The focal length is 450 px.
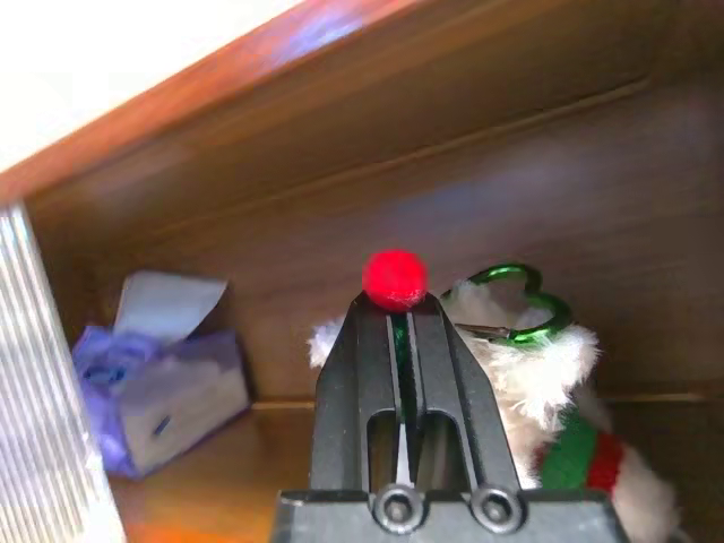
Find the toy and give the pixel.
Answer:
[533, 373]

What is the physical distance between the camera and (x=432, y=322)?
0.085m

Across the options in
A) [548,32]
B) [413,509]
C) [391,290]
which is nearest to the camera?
[413,509]

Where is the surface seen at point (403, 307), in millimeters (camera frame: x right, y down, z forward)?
(9, 7, 88)

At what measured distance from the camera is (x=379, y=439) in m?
0.069

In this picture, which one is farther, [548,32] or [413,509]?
[548,32]

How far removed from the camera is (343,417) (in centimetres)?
6.8

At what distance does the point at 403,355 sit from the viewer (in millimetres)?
82

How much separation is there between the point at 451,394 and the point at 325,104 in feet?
0.341

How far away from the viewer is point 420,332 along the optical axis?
8.2 cm

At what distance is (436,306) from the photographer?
0.091 meters

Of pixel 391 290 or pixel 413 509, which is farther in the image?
pixel 391 290

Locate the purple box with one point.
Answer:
(170, 385)

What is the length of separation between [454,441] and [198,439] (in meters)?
0.353

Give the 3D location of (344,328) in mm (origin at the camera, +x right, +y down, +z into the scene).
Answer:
(-2, 11, 87)

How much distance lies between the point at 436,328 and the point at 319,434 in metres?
0.030

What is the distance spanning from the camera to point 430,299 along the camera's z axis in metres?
0.093

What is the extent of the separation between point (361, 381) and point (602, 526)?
0.038m

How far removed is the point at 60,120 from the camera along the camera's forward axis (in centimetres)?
13.6
